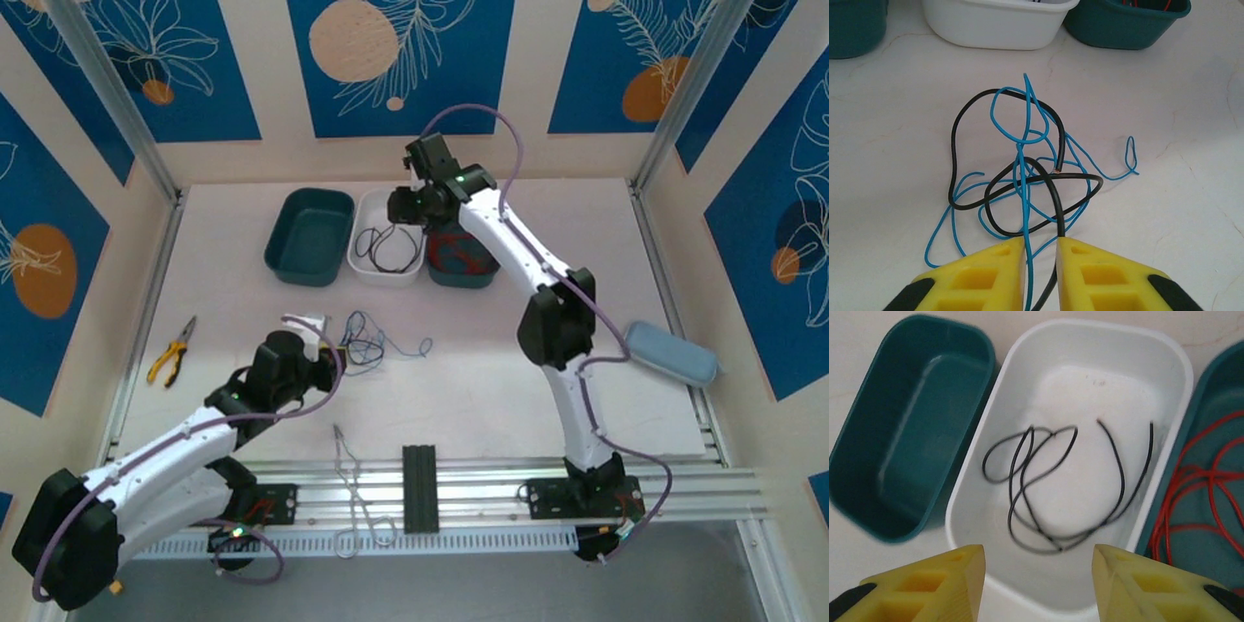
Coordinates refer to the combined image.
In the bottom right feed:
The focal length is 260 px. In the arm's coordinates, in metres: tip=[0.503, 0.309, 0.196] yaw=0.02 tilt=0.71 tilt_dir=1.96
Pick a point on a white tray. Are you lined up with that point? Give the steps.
White tray: at (1089, 389)
Spot straight below the gripper: (1088, 530)
Gap right in the image ~ 0.006 m
Gap up in the image ~ 0.150 m
Image right, in the arm's axes = (cos(yaw), sin(yaw)) = (cos(0.02), sin(0.02)) = (1.000, 0.020)
Image up, in the arm's axes = (-sin(yaw), cos(yaw)) = (-0.020, 1.000)
Move = gap right * image right + gap up * image up = 0.006 * (1.000, 0.020) + 0.150 * (-0.020, 1.000) = (0.003, 0.150) m
Goal = tip + move = (0.503, 0.309) + (0.003, 0.150) = (0.506, 0.459) m
Length of the move = sqrt(0.003**2 + 0.150**2) = 0.150 m
Lined up (within 0.02 m)? 0.150 >= 0.02, so no
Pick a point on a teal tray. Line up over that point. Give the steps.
Teal tray: at (1225, 389)
Spot straight below the gripper: (1088, 530)
Gap right in the image ~ 0.128 m
Gap up in the image ~ 0.127 m
Image right, in the arm's axes = (cos(yaw), sin(yaw)) = (cos(0.02), sin(0.02)) = (1.000, 0.020)
Image up, in the arm's axes = (-sin(yaw), cos(yaw)) = (-0.020, 1.000)
Move = gap right * image right + gap up * image up = 0.128 * (1.000, 0.020) + 0.127 * (-0.020, 1.000) = (0.125, 0.130) m
Goal = tip + move = (0.503, 0.309) + (0.125, 0.130) = (0.628, 0.439) m
Length of the move = sqrt(0.125**2 + 0.130**2) = 0.180 m
Lined up before moving (within 0.02 m)? 0.180 >= 0.02, so no
